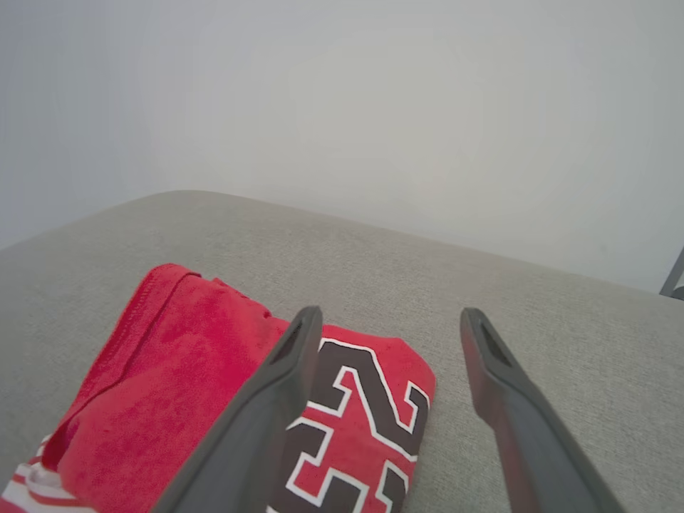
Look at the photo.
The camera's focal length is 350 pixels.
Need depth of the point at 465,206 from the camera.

23.6 in

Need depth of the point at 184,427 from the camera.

7.3 in

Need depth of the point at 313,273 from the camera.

14.4 in

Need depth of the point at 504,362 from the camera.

3.2 in

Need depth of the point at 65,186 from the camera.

45.7 in

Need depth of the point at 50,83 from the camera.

42.9 in

